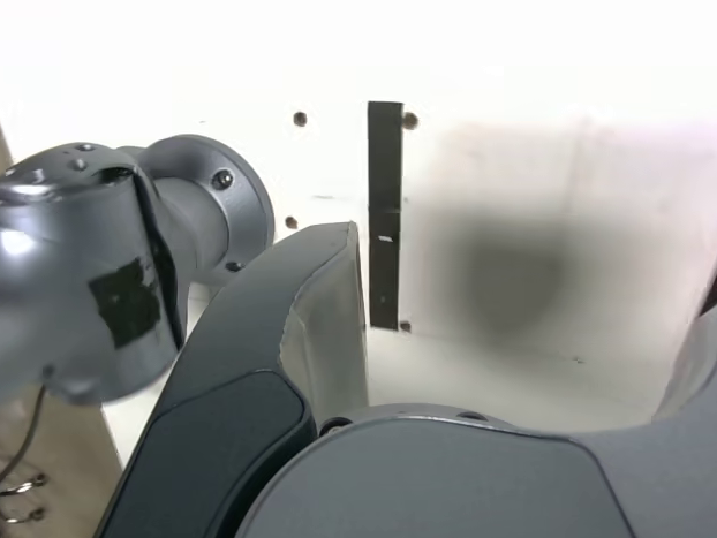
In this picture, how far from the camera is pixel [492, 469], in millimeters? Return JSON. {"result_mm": 54}
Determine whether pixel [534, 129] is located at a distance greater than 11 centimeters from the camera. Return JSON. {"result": true}
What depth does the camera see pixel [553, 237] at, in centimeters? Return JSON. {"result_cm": 25.4}
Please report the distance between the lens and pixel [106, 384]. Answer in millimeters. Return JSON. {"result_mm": 213}
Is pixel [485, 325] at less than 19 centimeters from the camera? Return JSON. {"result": false}
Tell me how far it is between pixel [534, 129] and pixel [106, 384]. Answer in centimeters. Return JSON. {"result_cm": 24.7}
